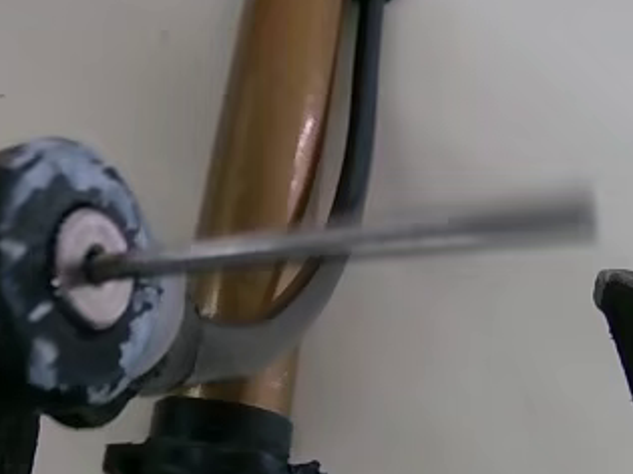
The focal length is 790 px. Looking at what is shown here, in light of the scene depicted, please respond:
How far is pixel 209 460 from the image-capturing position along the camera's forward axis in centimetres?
17.2

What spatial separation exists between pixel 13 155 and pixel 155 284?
17 mm

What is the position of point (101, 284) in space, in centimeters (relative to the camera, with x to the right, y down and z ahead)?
(-1.8, 0.4, 6.4)

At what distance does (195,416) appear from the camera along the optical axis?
0.576 feet

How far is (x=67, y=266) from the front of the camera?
0.062 metres

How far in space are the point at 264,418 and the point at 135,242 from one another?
0.389 ft

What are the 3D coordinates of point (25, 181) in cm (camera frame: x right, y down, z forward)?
(-2.2, -0.4, 5.8)

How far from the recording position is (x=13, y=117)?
0.230m

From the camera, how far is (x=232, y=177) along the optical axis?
0.202 metres

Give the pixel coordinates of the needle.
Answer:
(356, 235)

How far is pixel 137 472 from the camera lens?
17.1 cm

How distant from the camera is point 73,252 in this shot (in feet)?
0.206

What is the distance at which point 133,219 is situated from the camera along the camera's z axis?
2.71 inches

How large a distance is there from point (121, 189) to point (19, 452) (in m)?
0.036
